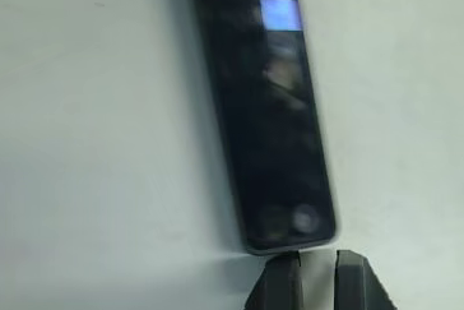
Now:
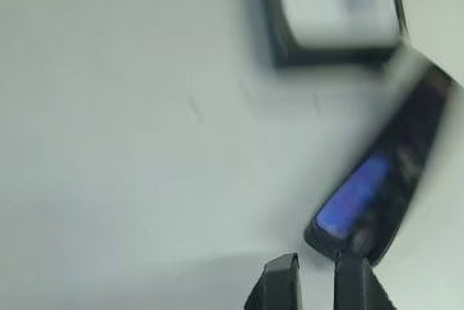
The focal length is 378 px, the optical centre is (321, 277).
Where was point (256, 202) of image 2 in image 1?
[46, 107]
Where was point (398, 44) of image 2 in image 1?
out of view
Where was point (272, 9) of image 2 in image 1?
out of view
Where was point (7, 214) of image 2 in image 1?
out of view
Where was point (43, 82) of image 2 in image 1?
out of view
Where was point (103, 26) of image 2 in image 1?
out of view
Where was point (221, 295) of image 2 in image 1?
out of view
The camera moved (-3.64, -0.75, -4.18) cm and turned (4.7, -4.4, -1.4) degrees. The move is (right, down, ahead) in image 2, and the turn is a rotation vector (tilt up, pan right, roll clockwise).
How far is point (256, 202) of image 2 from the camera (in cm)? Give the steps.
In image 1: (46, 107)
Lens distortion: small
Corrected for the turn = (46, 107) rotated by (-4.7, 4.4, 1.4) degrees = (99, 145)
Shift in x = 99 - 256 = -157 px
Pixels from centre = 99 - 321 = -222 px
Depth = (focal length × move right - pixels from centre × move ahead) / shift = (378 × (-3.64) - (-222) × (-4.18)) / (-157) = (-1375.92 - 927.96) / (-157) = -2303.88 / (-157) = 14.7 cm
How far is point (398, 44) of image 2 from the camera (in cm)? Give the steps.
In image 1: out of view, so can't triangulate
Depth by eye ≈ 13.6 cm
